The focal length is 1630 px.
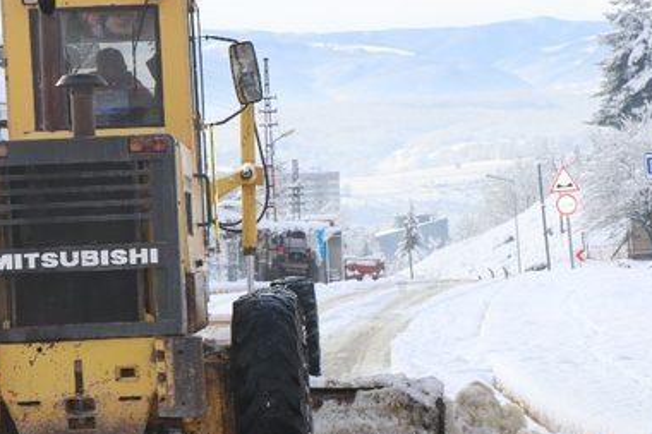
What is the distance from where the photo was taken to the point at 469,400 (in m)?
11.5

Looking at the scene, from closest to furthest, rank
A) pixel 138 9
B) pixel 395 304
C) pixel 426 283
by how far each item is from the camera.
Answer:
1. pixel 138 9
2. pixel 395 304
3. pixel 426 283

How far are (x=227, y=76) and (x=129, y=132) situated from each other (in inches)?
28.0

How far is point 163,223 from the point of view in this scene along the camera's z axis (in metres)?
8.58

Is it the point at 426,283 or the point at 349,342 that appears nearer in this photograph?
the point at 349,342

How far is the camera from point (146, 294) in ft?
28.4

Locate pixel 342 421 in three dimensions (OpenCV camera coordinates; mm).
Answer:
(112, 1412, 11221)

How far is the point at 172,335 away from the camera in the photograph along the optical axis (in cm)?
847

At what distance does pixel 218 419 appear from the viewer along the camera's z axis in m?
8.92

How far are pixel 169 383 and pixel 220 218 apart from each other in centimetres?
299

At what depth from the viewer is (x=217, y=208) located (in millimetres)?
10613

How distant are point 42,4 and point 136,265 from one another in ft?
7.38

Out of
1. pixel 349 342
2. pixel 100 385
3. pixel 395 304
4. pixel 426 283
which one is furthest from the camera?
pixel 426 283

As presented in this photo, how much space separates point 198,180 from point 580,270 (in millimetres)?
41569

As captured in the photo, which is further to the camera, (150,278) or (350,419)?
(350,419)

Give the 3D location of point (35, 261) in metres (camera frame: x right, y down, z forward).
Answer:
(-1.51, 0.23, 8.51)

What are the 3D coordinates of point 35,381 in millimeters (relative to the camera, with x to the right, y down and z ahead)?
(-1485, 842, 8360)

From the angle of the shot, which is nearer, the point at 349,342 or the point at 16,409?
the point at 16,409

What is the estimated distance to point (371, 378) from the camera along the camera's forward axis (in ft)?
37.5

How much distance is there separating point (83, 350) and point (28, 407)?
15.9 inches

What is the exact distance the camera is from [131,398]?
27.5 ft

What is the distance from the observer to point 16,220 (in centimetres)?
851

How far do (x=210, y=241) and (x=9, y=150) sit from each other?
1967 mm
